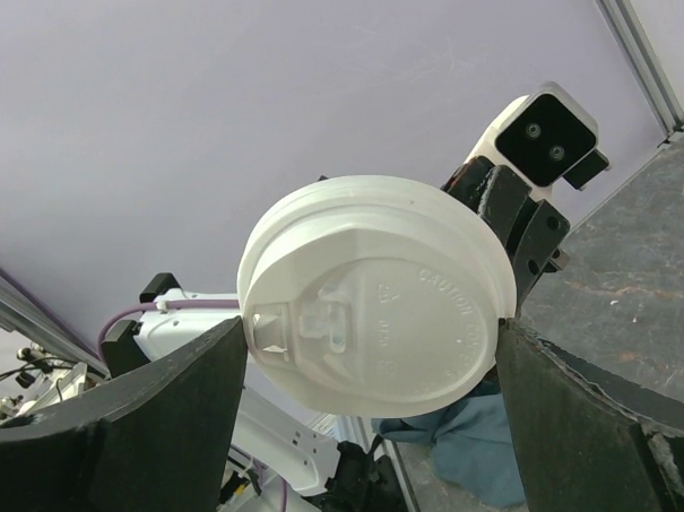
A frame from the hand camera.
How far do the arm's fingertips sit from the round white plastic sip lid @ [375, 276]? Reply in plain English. Straight-line range from the fingertips to the round white plastic sip lid @ [375, 276]: 21 mm.
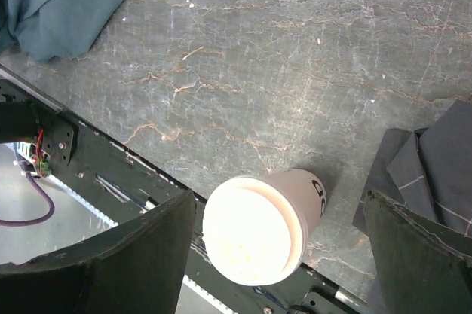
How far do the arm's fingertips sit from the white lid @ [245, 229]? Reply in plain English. Straight-line range from the fingertips to the white lid @ [245, 229]: 113 mm.
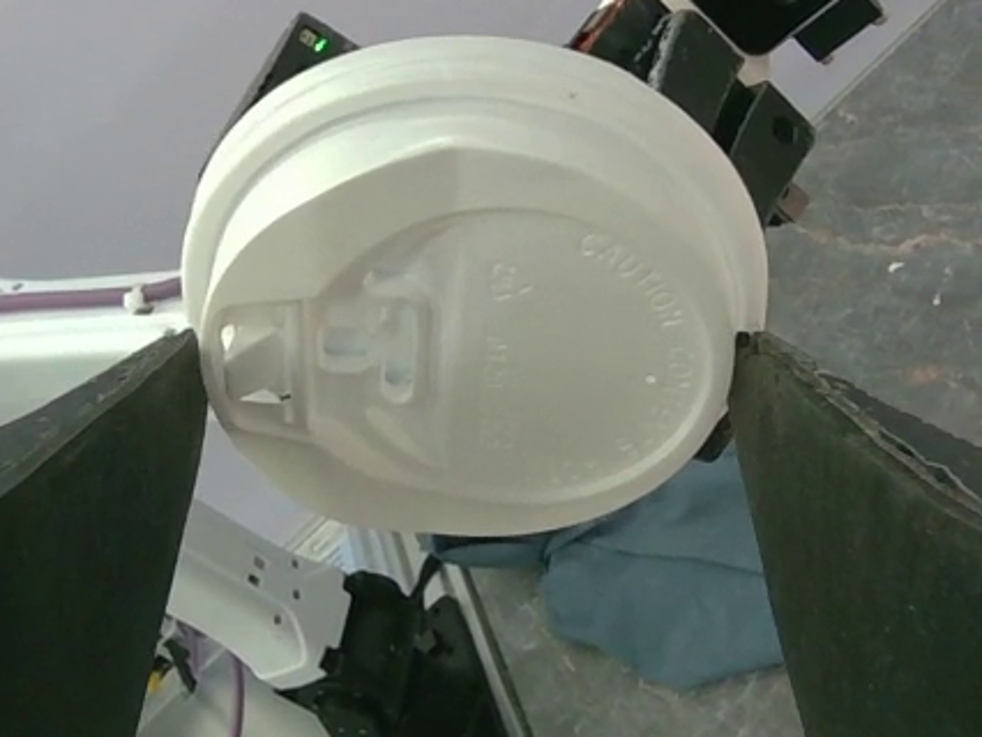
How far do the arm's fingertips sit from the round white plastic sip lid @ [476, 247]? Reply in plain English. Straight-line range from the fingertips to the round white plastic sip lid @ [476, 247]: 24 mm.
